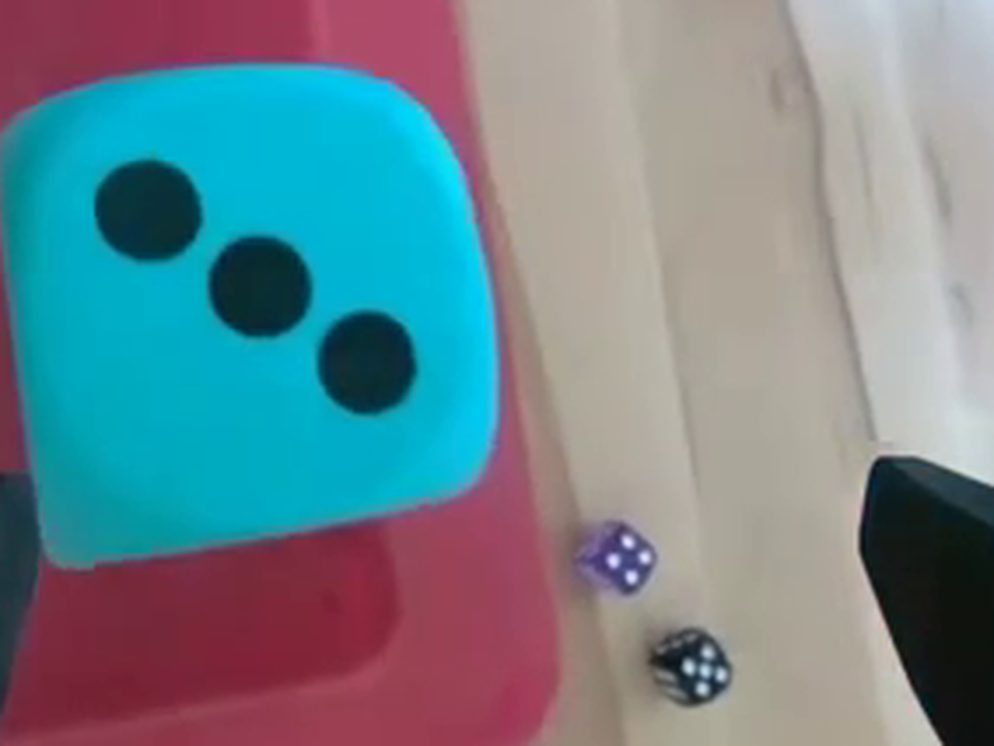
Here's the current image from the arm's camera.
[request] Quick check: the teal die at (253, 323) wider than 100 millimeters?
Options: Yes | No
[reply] No
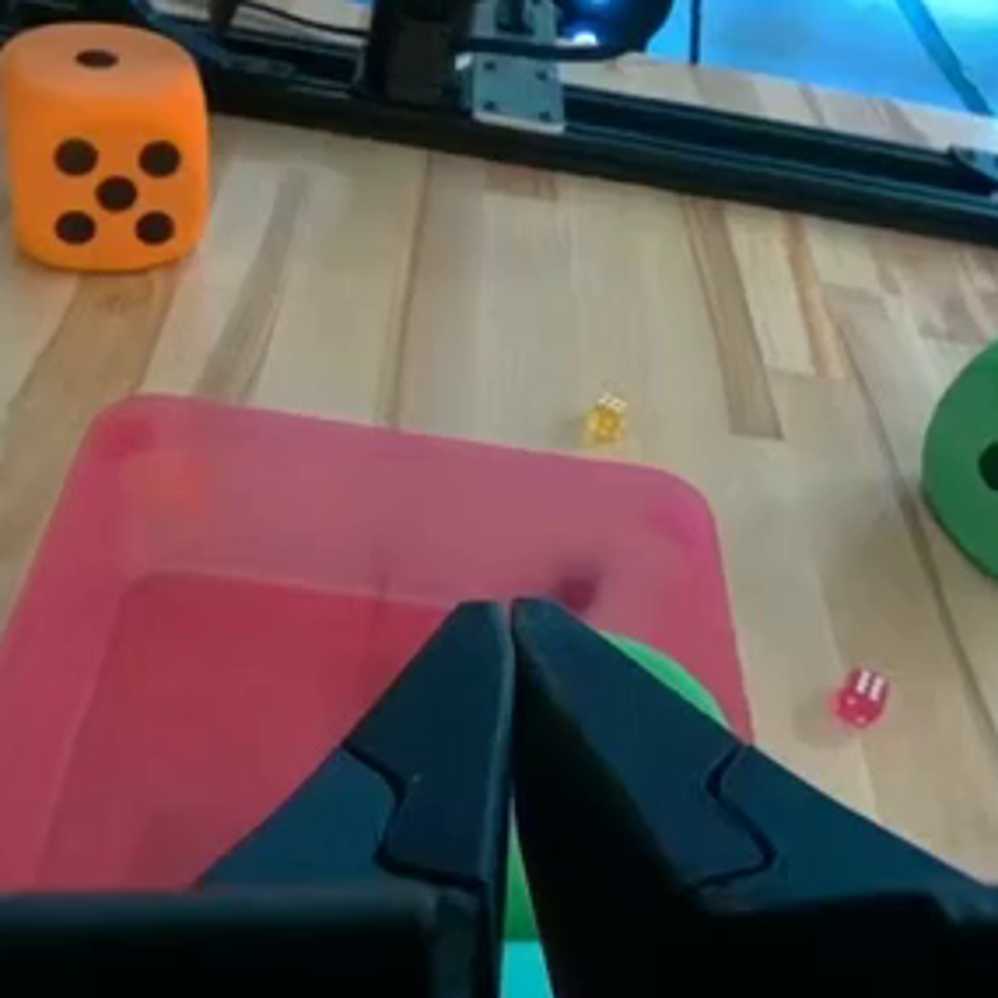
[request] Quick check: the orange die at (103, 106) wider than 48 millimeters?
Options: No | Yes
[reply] Yes
